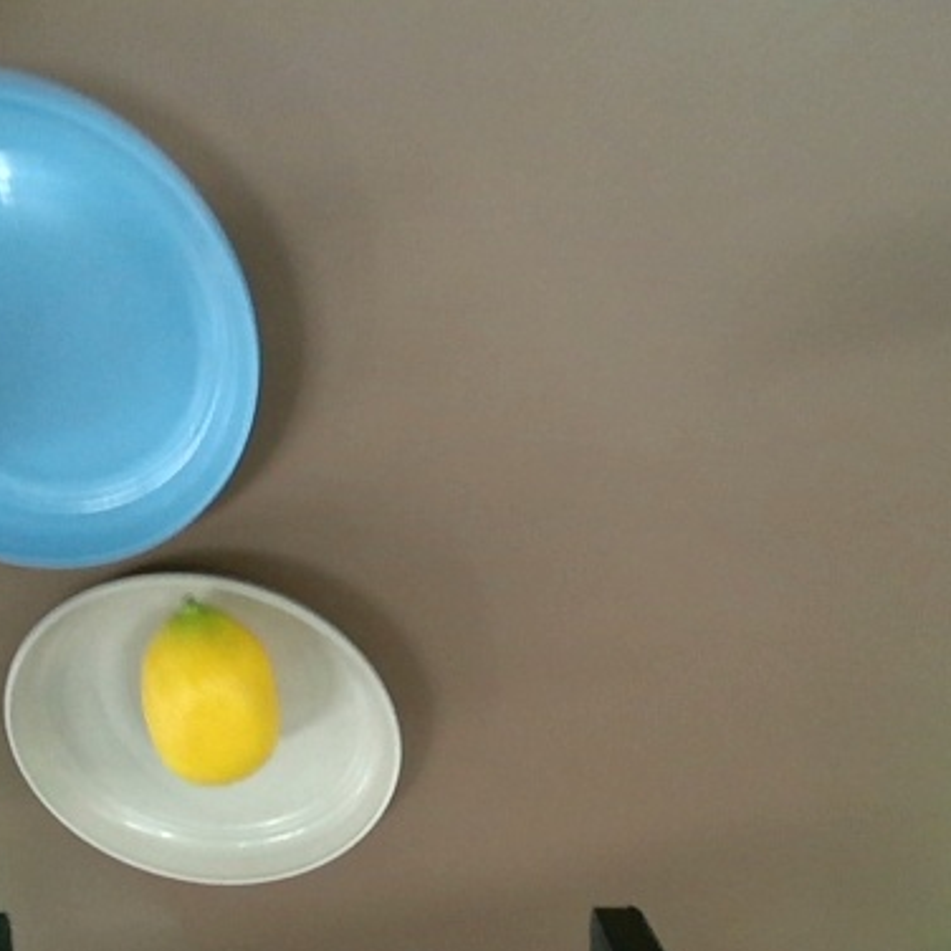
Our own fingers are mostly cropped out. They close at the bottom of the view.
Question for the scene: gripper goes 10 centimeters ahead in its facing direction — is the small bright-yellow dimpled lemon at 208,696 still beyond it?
yes
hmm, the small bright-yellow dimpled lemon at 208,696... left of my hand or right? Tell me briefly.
Looks like left.
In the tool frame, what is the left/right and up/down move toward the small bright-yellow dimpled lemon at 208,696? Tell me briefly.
It's 5.6 centimeters to the left and 2.4 centimeters down.
